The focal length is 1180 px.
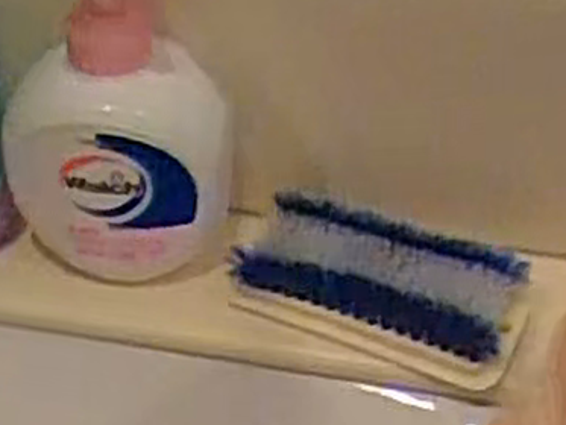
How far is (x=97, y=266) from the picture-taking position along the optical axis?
579 millimetres

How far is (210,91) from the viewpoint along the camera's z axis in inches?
21.13

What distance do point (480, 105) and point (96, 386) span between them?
9.14 inches

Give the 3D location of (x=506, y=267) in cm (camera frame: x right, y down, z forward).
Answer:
(10.4, 2.6, 56.1)

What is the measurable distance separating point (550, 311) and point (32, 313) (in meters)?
0.246

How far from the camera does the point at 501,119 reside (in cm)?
56.4

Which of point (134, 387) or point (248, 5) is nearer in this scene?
point (248, 5)

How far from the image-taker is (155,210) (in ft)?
1.780

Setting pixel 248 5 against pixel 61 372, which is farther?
pixel 61 372

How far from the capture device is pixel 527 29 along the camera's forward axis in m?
0.521

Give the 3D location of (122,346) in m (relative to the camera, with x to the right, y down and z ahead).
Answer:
(-0.079, 0.066, 0.579)

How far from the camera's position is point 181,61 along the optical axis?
52.8 centimetres

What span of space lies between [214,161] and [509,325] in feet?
0.497

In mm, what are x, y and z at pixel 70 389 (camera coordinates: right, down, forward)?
(-107, 89, 590)

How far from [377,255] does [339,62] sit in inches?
3.58

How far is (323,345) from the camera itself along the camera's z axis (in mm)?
558

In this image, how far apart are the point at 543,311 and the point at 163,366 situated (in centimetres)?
18.4

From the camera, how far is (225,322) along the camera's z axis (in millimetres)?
569

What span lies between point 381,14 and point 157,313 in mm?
179

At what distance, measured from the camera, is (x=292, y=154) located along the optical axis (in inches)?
23.35
